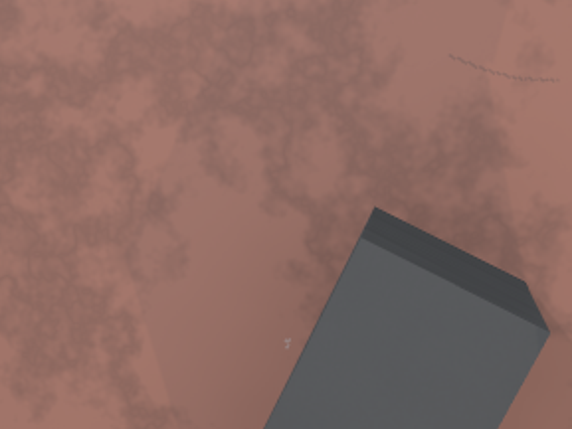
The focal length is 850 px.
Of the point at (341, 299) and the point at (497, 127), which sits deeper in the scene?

the point at (497, 127)

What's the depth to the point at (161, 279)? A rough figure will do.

19 cm

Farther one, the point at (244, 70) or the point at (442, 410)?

the point at (244, 70)

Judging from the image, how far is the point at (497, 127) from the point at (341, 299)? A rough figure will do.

6 cm

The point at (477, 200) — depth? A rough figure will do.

18 cm

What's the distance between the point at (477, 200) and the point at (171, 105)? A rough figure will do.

7 cm

